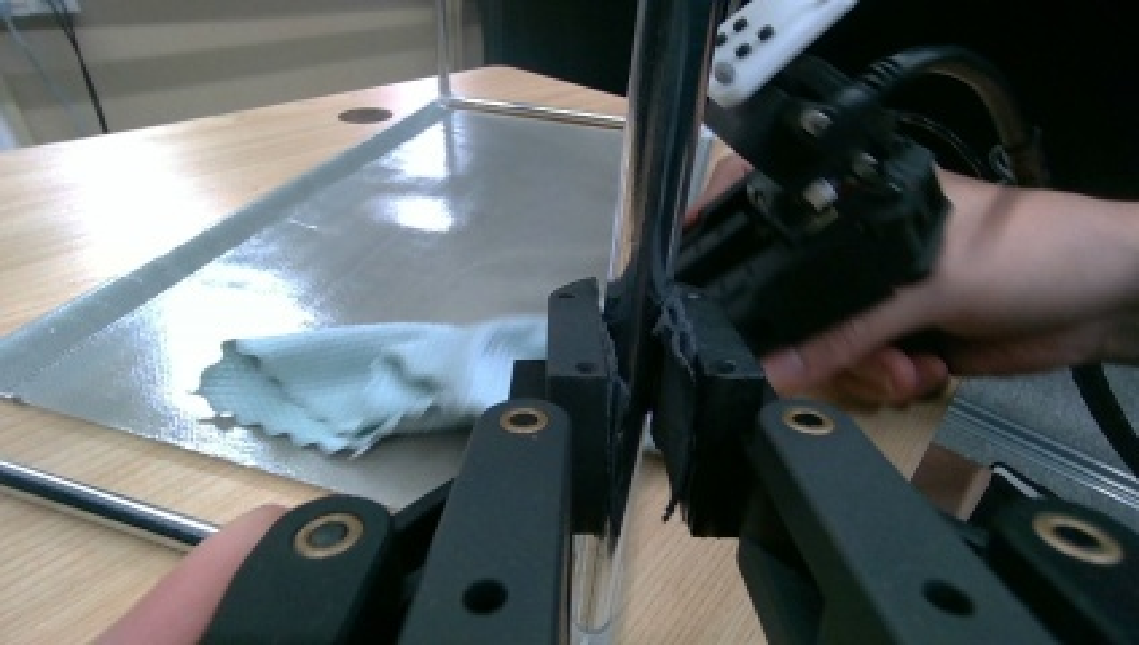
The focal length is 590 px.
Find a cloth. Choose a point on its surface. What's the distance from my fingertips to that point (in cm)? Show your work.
Where the fingertips would meet: at (621, 333), depth ≈ 11.2 cm
Cloth: at (337, 388), depth ≈ 22.8 cm
Ahead = object depth − fingertip depth = 22.8 − 11.2 = 11.6 cm
Right of the fingertips ≈ -10.1 cm
Down from the fingertips ≈ 2.4 cm
Total distance = √(ahead² + right² + down²) = √(11.6² + (-10.1)² + 2.4²) = 15.6 cm
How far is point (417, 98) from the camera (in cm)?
60.6
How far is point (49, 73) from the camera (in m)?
1.23
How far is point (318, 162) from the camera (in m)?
0.44
